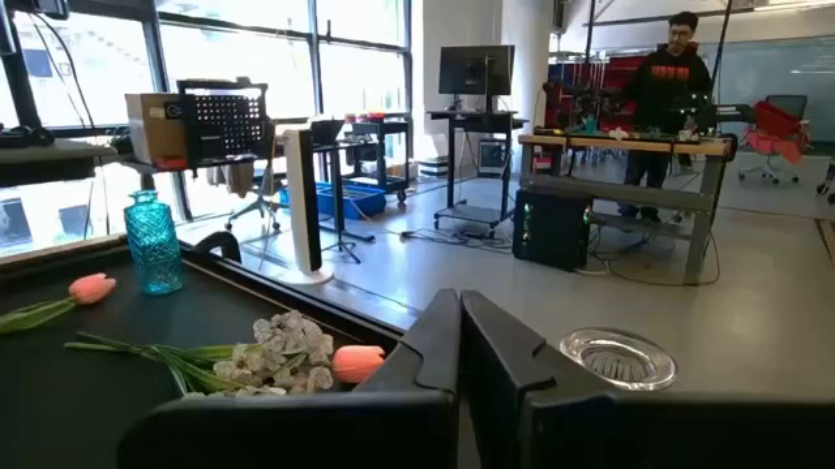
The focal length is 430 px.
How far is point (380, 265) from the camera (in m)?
2.91
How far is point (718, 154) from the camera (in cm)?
227.4
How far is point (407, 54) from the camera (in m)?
4.95
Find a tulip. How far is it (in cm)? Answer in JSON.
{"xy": [94, 285], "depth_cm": 53.0}
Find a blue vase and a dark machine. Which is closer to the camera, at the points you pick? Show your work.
Blue vase: pixel (151, 235), depth: about 53.7 cm
Dark machine: pixel (552, 220), depth: about 281.8 cm
Comparison: 53.7 < 281.8
Answer: blue vase
